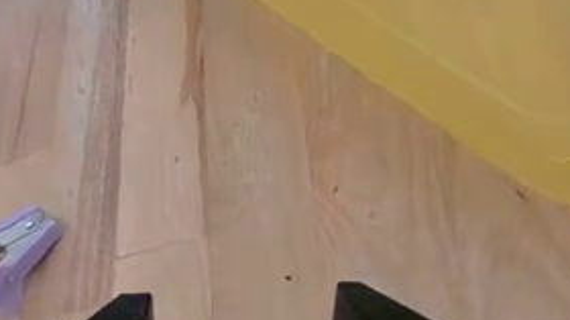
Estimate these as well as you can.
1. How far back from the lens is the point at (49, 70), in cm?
Around 38 cm
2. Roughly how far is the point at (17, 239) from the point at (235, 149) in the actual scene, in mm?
Around 114 mm
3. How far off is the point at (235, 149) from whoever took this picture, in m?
Around 0.29 m
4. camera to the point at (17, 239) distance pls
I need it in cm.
Around 30 cm
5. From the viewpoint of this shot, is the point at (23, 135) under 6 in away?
No
